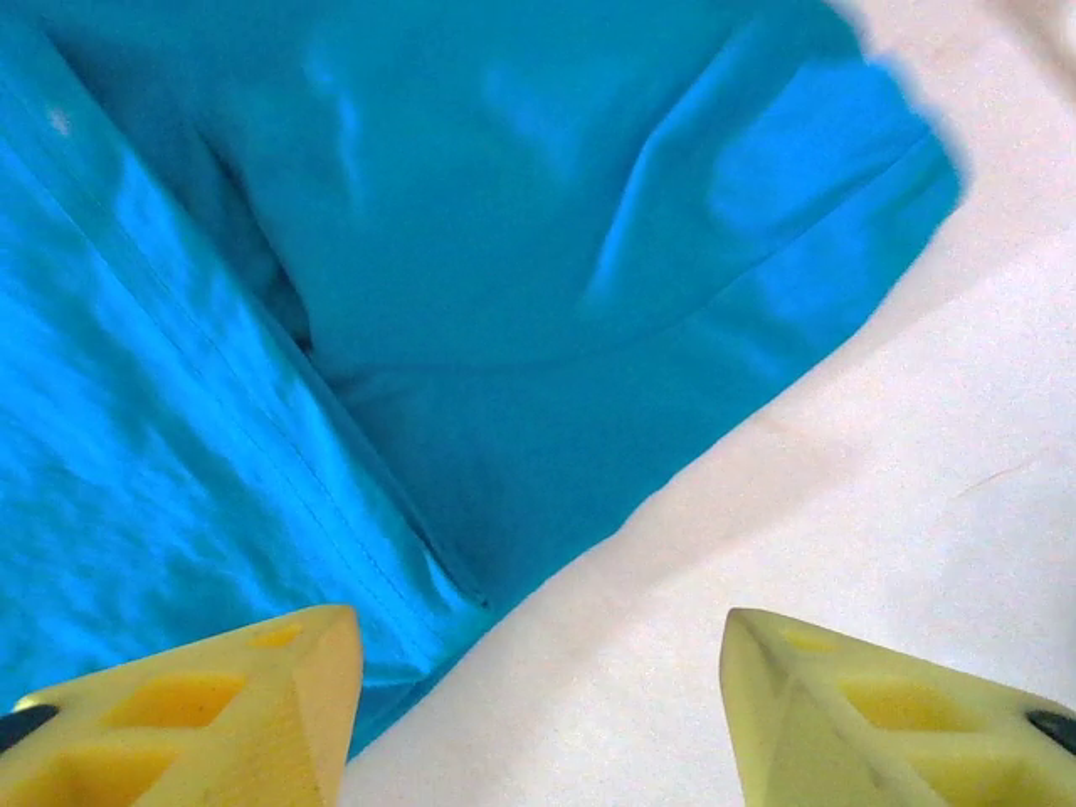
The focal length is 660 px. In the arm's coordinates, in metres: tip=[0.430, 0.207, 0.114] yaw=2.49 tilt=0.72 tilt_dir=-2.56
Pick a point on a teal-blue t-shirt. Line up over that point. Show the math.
Teal-blue t-shirt: at (419, 251)
Spot straight below the gripper: (464, 600)
Offset right in the picture ≈ -0.012 m
Offset up in the picture ≈ 0.094 m
Picture right, in the arm's axes = (cos(yaw), sin(yaw)) = (cos(2.49), sin(2.49)) = (-0.795, 0.606)
Picture up, in the arm's axes = (-sin(yaw), cos(yaw)) = (-0.606, -0.795)
Move = offset right × picture right + offset up × picture up = -0.012 × (-0.795, 0.606) + 0.094 × (-0.606, -0.795) = (-0.047, -0.082) m
Target = tip + move = (0.430, 0.207) + (-0.047, -0.082) = (0.383, 0.125) m
Distance to move = √((-0.047)² + (-0.082)²) = 0.095 m
Lined up before the move (within 0.02 m)? 0.095 ≥ 0.02, so no
